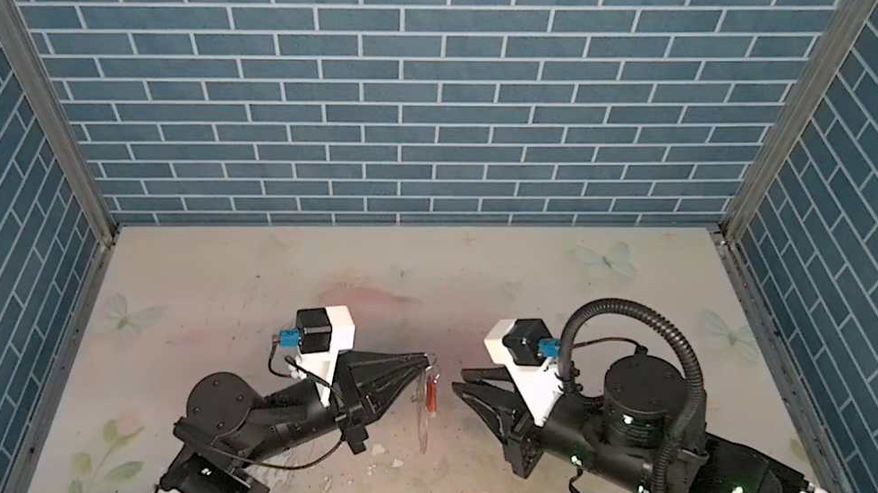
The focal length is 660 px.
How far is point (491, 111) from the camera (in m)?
1.078
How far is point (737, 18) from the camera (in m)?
0.958
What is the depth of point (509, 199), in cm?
122.6
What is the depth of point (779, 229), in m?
1.135
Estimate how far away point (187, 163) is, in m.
1.161
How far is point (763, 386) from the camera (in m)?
1.037
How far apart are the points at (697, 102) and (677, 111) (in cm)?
3.3
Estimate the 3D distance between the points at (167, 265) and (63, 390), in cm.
28.3
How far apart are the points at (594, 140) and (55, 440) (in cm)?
97.4
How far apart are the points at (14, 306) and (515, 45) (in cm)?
84.1
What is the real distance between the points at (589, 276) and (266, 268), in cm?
57.7
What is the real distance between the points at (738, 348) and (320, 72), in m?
0.804
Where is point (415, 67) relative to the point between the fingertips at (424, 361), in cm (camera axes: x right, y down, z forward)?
0.2, -41.0, 36.2
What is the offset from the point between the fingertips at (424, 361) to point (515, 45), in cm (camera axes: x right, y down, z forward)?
15.0, -43.5, 33.6
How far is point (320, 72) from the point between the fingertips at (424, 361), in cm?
57.3
